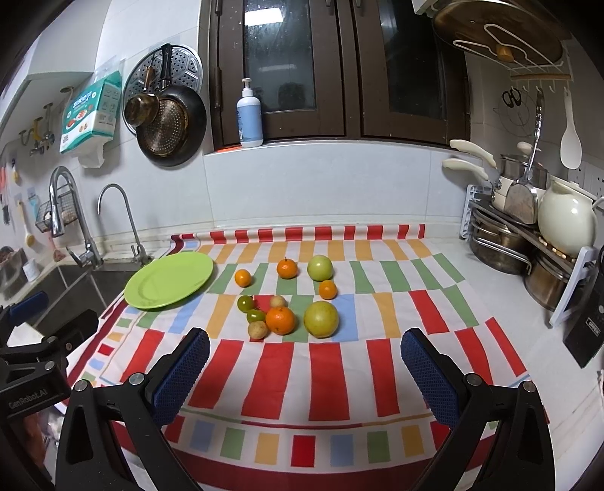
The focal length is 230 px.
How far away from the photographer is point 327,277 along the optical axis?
43.1 cm

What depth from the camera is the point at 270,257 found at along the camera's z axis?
1.745ft

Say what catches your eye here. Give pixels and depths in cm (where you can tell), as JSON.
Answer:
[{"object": "green apple", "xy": [319, 268], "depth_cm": 42.5}, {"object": "green plate", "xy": [151, 291], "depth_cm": 41.7}, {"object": "cream jug", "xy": [566, 223]}, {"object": "yellow-green round fruit", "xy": [321, 319], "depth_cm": 30.0}]

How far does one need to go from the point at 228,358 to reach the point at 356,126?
1.958 ft

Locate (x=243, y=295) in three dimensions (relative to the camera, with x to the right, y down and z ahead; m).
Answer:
(-0.101, 0.059, 0.371)

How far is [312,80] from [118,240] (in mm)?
811

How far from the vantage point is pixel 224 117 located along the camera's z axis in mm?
525

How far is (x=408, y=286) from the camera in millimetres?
406

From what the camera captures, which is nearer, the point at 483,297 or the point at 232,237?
the point at 483,297

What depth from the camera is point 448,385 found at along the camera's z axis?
2.41 inches

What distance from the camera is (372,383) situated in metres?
0.242

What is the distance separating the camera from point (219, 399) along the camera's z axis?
0.227 m

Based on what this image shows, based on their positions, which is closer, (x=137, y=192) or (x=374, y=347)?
(x=374, y=347)

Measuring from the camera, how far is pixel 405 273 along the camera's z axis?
1.457 feet

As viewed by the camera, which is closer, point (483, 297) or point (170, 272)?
point (483, 297)

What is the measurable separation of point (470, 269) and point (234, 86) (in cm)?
76.1

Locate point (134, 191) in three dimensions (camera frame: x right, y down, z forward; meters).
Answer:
(-0.534, -0.215, 0.558)

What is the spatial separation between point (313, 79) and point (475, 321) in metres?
0.659
